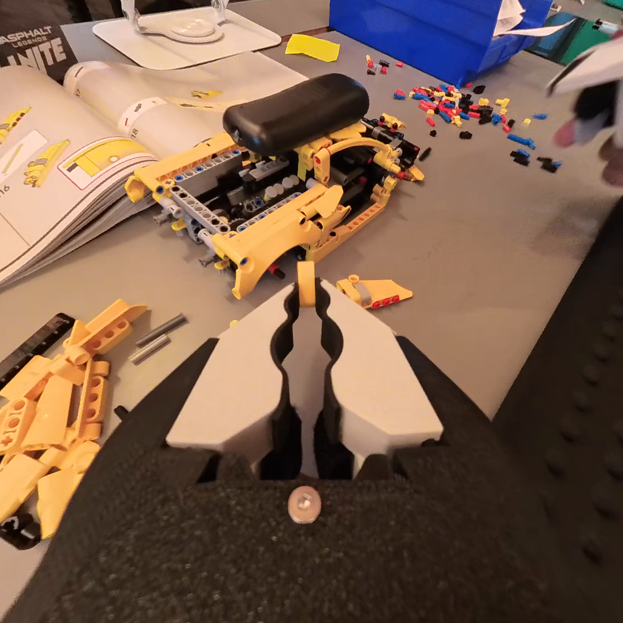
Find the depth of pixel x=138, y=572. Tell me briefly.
The depth of pixel x=138, y=572 is 4.2cm.
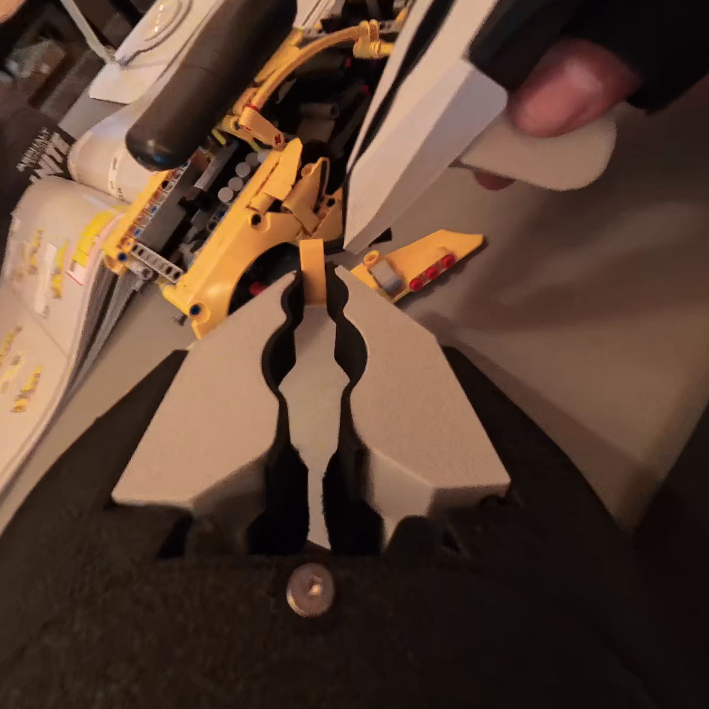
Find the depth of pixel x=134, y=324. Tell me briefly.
The depth of pixel x=134, y=324 is 25.5cm.
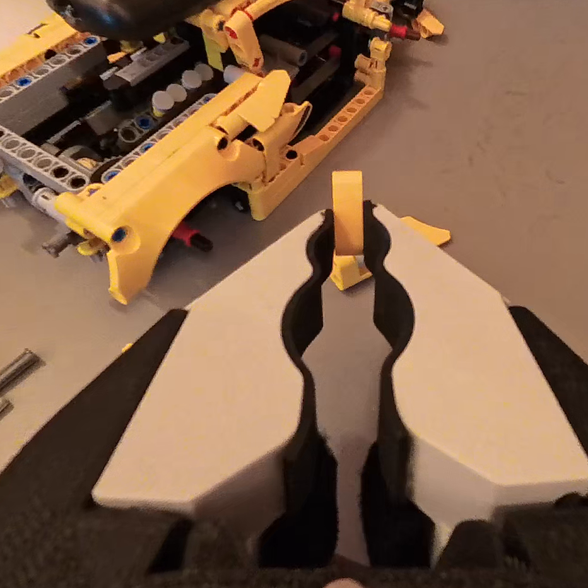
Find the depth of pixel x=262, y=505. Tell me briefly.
The depth of pixel x=262, y=505 is 7.2cm.
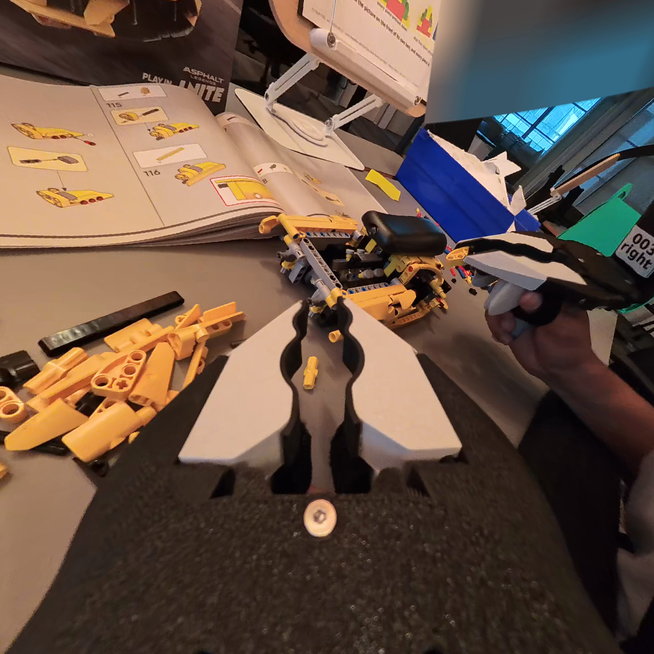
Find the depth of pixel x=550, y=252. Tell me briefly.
The depth of pixel x=550, y=252 is 25.2cm.
